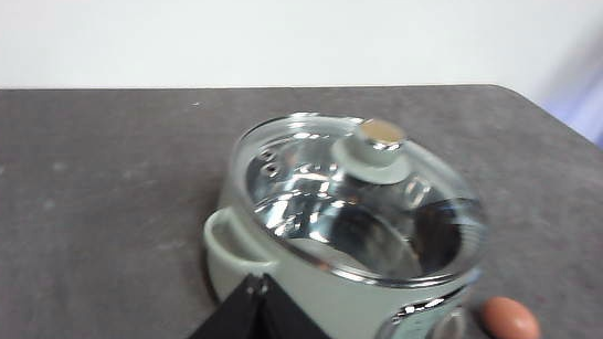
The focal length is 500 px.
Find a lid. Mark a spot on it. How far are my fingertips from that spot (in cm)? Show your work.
Where the fingertips would meet: pixel (257, 291), depth ~ 13.3 cm
Lid: pixel (356, 219), depth ~ 54.5 cm
Ahead = object depth - fingertip depth = 54.5 - 13.3 = 41.2 cm
Right of the fingertips ~ 10.7 cm
Down from the fingertips ~ 0.5 cm
Straight-line distance = sqrt(ahead**2 + right**2 + down**2) = sqrt(41.2**2 + 10.7**2 + 0.5**2) = 42.6 cm
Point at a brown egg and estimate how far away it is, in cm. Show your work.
Pixel: (510, 321)
Edge pixels: (494, 337), (525, 307)
Span in the image = sqrt((525 - 494)**2 + (337 - 307)**2) = 43 px
True span ~ 4.4 cm
Depth = focal length * true span / span in the image = 500 * 4.4 / 43 = 51.2 cm
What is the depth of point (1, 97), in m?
0.697
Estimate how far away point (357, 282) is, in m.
0.355
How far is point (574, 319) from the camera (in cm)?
57.3
